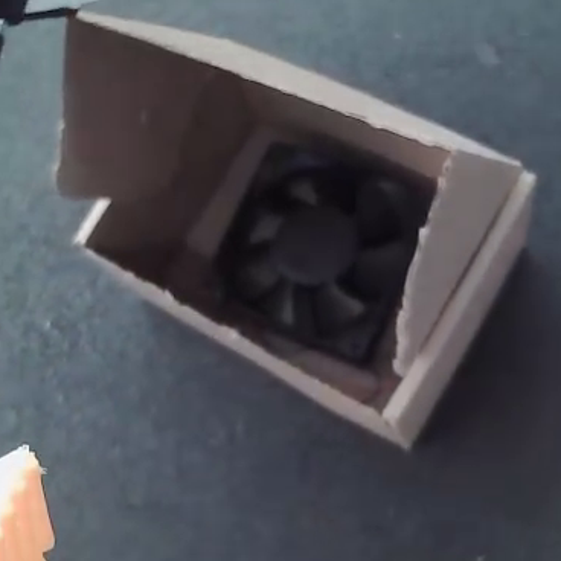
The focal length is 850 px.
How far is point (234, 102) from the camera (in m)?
0.432
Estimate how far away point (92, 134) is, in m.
0.337
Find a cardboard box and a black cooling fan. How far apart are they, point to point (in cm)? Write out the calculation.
Cardboard box: at (176, 113), depth ≈ 38.8 cm
Black cooling fan: at (317, 250), depth ≈ 42.5 cm
Offset in the image plane ≈ 9.4 cm
Depth offset = 42.5 − 38.8 = 3.7 cm
Total distance = √(offset in the image plane² + depth offset²) = √(9.4² + 3.7²) = 10.1 cm
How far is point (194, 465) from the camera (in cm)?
43.7
